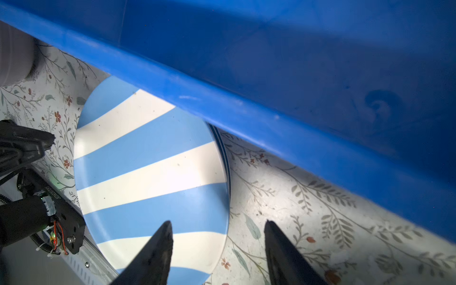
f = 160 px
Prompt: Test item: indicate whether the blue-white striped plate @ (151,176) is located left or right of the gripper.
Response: Left, no doubt.

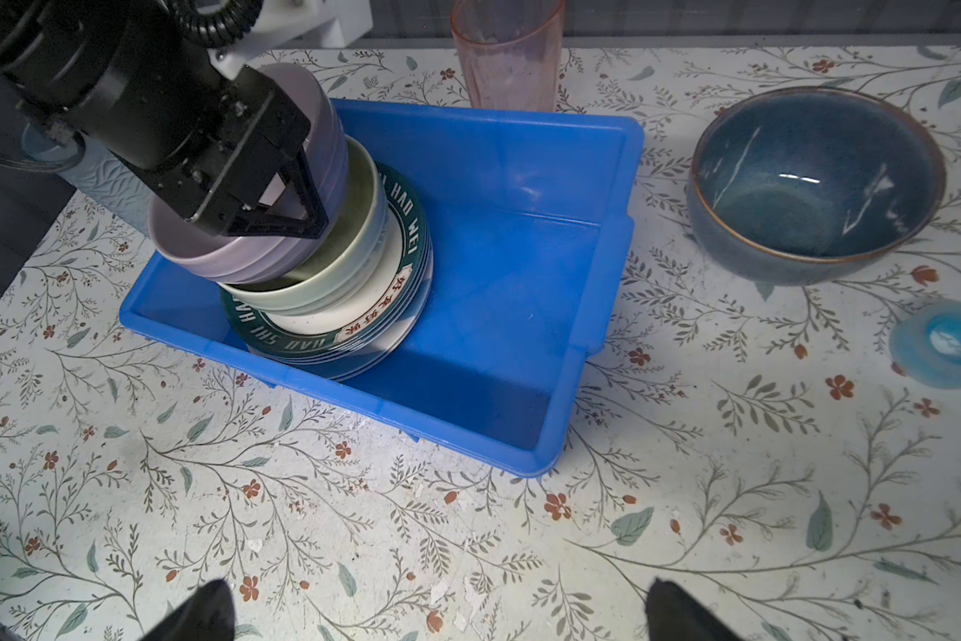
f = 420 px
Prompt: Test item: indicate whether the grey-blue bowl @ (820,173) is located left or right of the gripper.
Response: Right, no doubt.

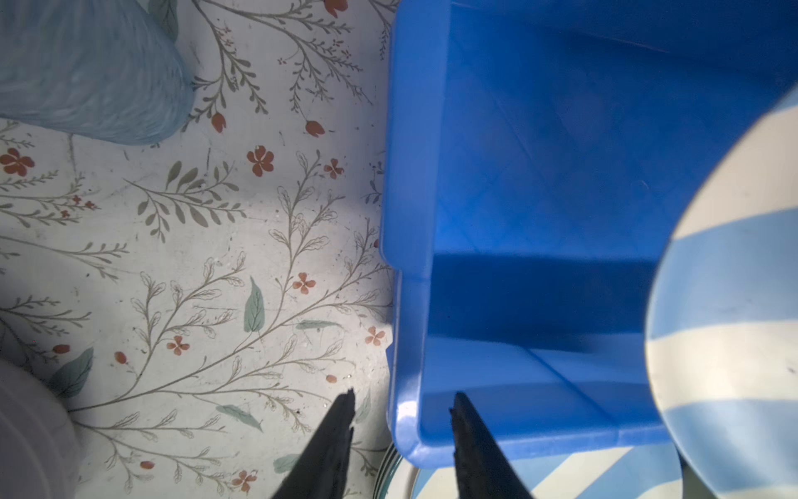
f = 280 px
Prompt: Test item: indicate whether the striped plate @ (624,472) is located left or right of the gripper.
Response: Right, no doubt.

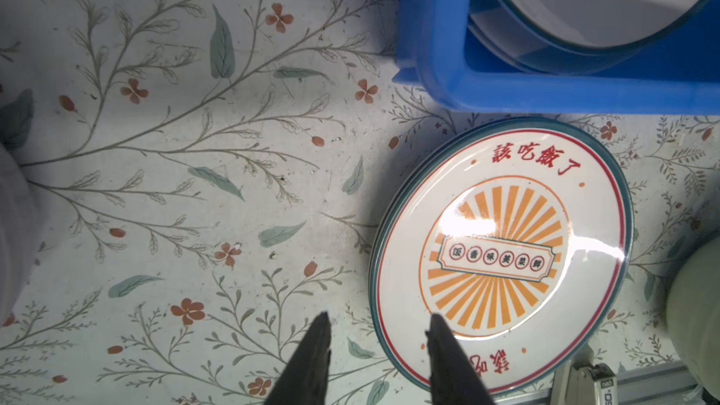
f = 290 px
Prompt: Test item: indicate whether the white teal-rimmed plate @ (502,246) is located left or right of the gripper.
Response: Right, no doubt.

